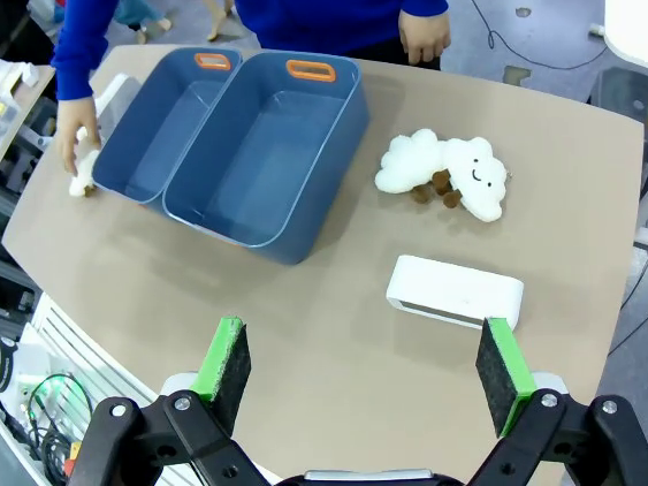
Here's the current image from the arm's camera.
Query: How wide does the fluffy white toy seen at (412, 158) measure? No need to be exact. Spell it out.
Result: eighty millimetres
